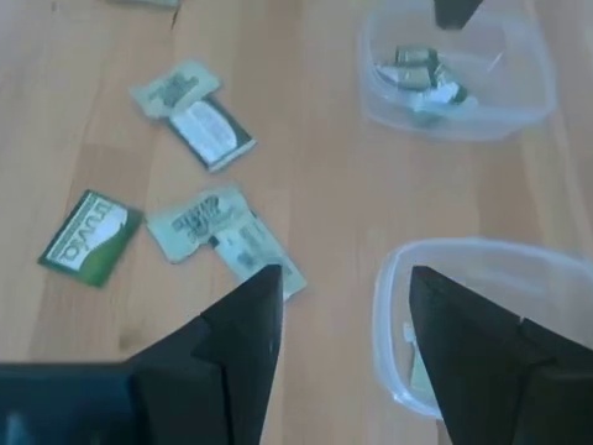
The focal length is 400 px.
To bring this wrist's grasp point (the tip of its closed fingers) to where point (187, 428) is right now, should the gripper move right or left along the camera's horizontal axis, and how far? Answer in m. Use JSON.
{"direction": "left", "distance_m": 0.025}

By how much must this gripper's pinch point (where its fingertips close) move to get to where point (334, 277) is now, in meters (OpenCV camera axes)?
(0.011, 0.017, 0.152)

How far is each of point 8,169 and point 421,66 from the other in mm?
307

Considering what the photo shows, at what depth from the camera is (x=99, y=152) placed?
270 mm

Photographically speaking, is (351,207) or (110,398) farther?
(351,207)

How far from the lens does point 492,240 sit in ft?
0.939

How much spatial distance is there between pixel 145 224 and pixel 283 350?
116mm

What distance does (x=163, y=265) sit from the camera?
249 millimetres

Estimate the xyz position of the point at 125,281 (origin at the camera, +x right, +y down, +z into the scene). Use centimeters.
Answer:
(-10.2, 3.5, 24.2)

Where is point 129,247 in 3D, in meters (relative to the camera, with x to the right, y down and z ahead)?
(-0.102, 0.015, 0.250)

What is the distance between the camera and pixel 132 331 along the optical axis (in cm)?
23.3

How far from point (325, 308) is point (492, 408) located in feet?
0.616

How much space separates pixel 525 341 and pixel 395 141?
25.8 cm

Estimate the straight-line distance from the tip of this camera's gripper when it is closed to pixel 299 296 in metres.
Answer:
0.148

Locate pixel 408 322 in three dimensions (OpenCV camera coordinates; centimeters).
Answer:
(7.2, 6.4, 25.6)

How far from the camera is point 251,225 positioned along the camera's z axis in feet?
0.866

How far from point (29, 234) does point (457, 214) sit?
0.282m

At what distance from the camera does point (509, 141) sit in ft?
1.057

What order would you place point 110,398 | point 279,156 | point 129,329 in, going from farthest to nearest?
point 279,156 > point 129,329 > point 110,398

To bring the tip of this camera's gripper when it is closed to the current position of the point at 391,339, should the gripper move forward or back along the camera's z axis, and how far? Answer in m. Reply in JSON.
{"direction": "forward", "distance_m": 0.142}

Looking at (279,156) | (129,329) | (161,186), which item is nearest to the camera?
(129,329)

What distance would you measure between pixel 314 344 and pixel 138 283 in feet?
0.365

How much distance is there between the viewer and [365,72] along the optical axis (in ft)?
1.068

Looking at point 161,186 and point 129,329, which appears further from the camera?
point 161,186

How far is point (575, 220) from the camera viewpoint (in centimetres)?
30.3

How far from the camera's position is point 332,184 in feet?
0.936

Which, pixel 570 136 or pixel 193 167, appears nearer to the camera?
pixel 193 167
